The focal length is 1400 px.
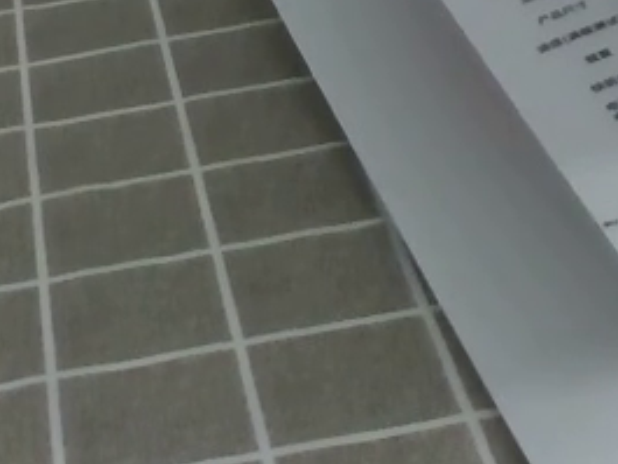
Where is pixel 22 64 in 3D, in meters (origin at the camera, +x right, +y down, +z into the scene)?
(-0.093, -0.055, 0.453)

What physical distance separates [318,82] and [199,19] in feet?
0.199

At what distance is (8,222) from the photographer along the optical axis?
1.268ft

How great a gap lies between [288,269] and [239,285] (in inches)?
0.53

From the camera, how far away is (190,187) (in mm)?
391

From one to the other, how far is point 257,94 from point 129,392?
12.7 cm

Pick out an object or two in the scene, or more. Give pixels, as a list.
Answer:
- book (605, 45)

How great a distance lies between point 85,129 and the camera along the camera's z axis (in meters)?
0.420

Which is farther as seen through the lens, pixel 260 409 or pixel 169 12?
pixel 169 12

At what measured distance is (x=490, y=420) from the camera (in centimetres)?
31.2

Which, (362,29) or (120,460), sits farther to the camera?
(362,29)

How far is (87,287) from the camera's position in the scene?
361 mm

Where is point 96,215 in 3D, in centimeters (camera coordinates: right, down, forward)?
(-5.8, -0.5, 38.5)

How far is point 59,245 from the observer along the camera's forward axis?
0.376 metres

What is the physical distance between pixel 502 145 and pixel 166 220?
9.3cm

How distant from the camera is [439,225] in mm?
364

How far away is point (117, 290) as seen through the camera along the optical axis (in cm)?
35.9
